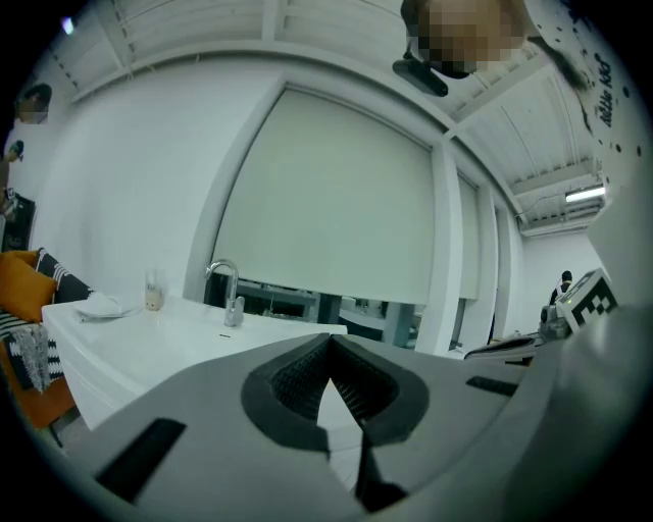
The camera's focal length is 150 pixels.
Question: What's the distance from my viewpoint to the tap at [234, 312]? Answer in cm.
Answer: 48.3 centimeters

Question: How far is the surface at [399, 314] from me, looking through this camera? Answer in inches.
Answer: 54.9 inches

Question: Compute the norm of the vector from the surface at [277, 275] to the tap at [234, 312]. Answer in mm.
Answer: 347 millimeters

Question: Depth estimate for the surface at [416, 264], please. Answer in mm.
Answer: 1094 millimeters

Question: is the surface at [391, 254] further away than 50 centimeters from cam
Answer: yep

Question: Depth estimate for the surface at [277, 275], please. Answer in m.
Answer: 0.811 meters

